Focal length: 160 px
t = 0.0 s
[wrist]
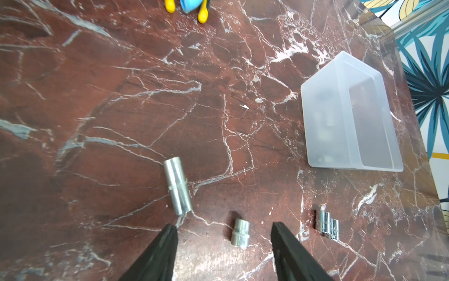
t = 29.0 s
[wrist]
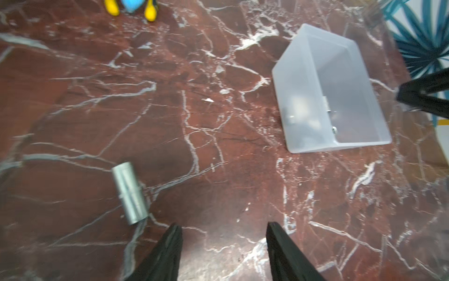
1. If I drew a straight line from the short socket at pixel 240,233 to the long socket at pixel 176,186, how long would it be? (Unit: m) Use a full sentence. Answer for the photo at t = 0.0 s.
The distance from the short socket at pixel 240,233 to the long socket at pixel 176,186 is 0.079m.
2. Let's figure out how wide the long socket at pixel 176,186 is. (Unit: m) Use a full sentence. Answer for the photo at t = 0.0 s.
The long socket at pixel 176,186 has a width of 0.017m.
